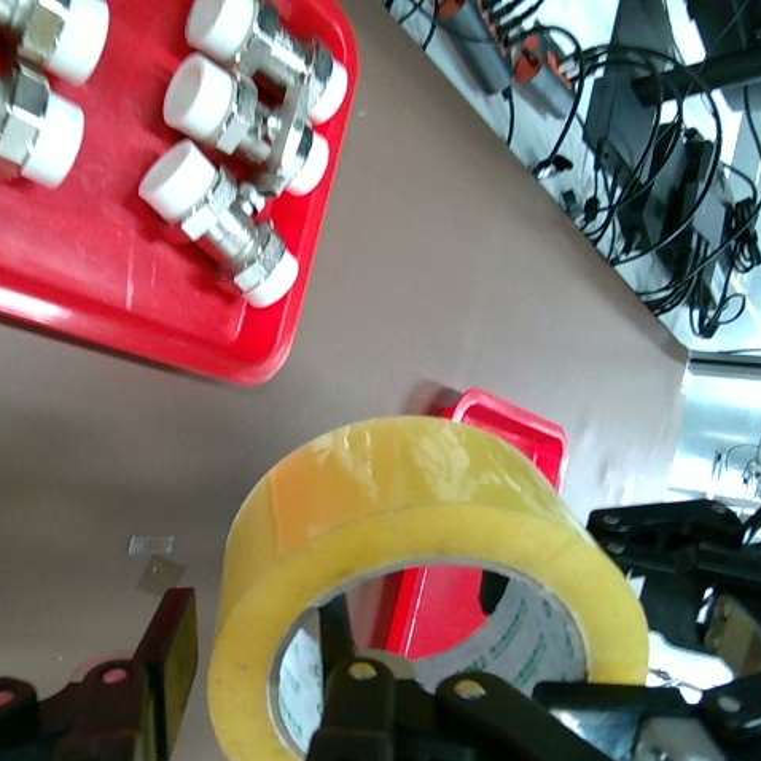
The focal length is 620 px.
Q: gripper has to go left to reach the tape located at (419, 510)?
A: No.
